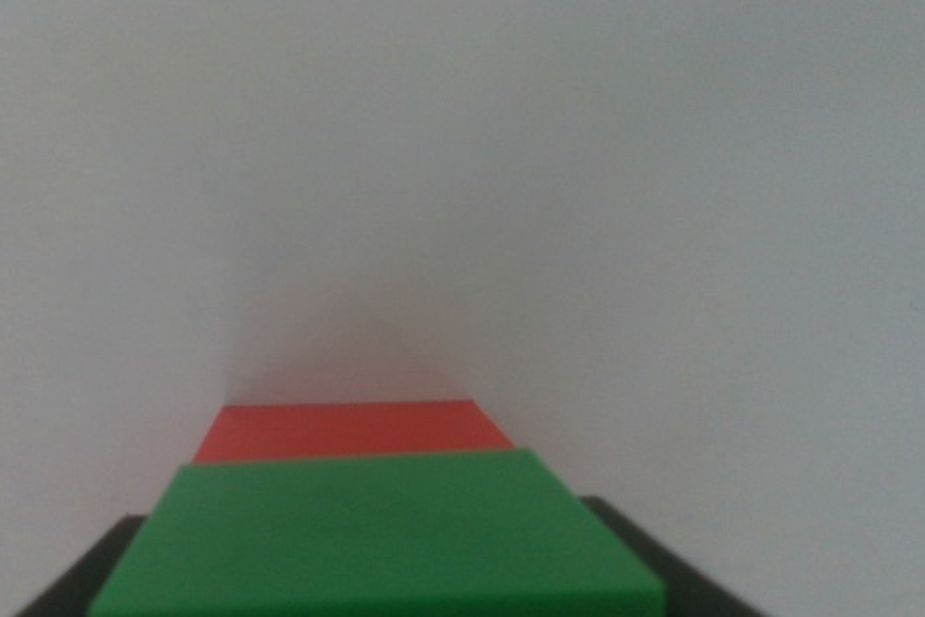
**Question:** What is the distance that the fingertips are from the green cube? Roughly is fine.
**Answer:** 3cm

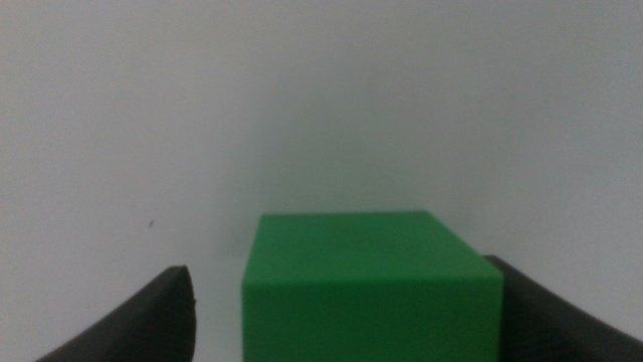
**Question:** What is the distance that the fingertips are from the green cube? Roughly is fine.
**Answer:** 2cm

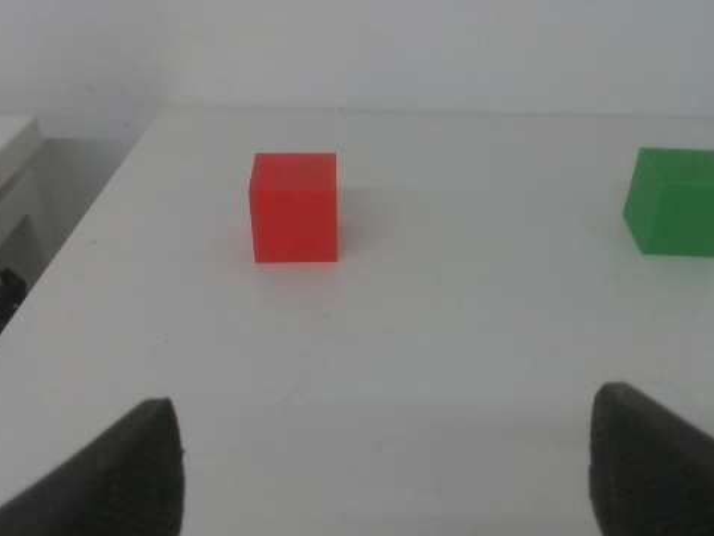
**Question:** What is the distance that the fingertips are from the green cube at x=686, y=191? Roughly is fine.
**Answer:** 34cm

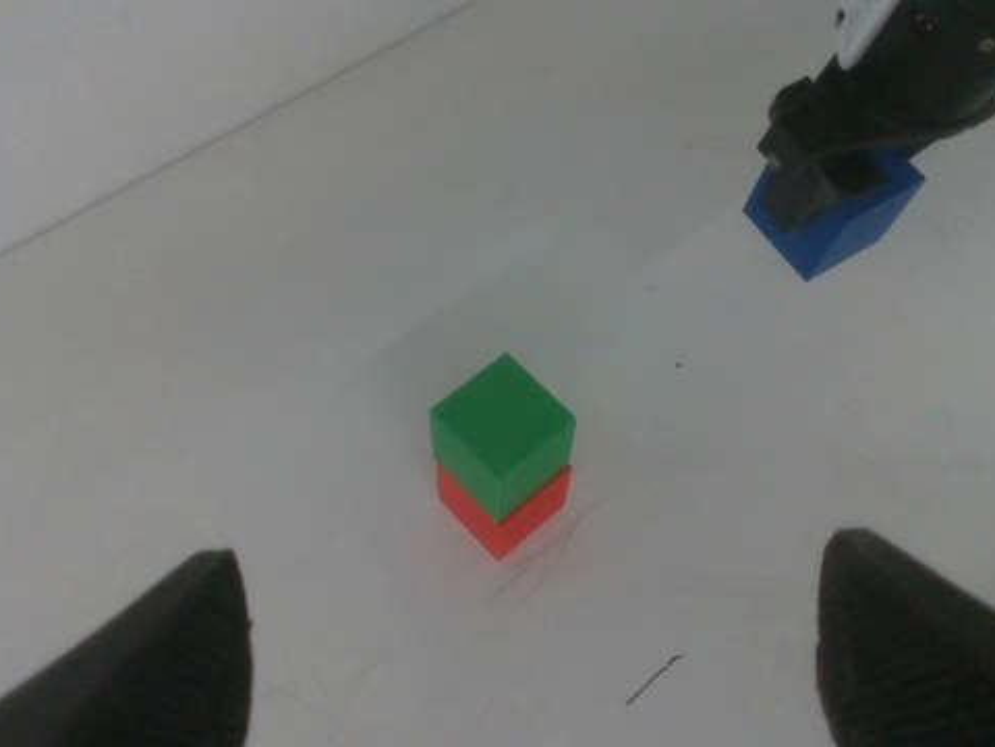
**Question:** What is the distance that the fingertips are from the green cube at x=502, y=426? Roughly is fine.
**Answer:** 31cm

